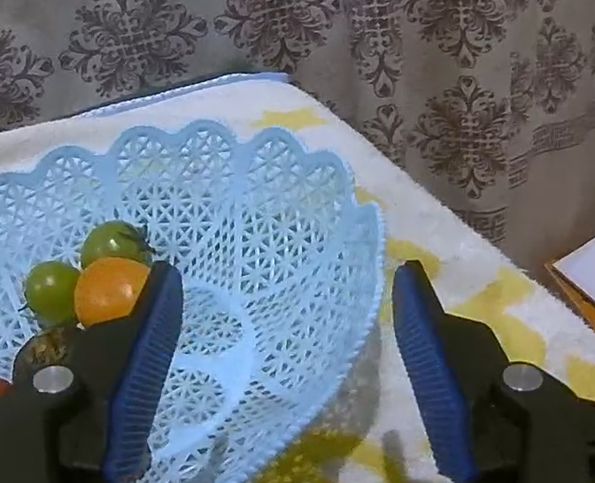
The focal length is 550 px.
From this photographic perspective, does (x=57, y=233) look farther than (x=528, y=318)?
Yes

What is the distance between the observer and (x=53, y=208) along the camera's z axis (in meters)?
0.263

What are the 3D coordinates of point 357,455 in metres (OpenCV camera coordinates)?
(0.020, 0.073, 0.174)

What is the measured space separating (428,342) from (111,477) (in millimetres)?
59

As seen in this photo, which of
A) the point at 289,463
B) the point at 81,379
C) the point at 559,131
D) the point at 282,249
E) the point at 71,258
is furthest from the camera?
the point at 559,131

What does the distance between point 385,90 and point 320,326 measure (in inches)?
13.52

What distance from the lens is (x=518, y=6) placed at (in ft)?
1.997

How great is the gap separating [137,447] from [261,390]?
0.380 ft

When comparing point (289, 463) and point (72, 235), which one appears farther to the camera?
point (72, 235)

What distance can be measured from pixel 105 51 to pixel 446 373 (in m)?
0.490

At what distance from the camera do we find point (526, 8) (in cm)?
62.1

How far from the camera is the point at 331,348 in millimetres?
173

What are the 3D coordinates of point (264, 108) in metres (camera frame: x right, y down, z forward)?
(-0.025, -0.099, 0.397)

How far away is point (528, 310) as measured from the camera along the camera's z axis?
21.1 centimetres

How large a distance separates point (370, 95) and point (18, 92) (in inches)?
13.39

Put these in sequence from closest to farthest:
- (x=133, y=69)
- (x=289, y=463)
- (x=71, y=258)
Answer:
(x=289, y=463)
(x=71, y=258)
(x=133, y=69)

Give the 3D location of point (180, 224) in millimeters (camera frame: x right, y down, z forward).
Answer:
(-58, -8, 266)

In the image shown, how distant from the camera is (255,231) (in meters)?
0.248

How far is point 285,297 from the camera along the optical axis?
223 mm

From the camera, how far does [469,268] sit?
0.239 meters

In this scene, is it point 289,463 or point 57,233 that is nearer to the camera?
point 289,463

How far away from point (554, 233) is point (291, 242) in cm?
78.2

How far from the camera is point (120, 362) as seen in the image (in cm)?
8.6
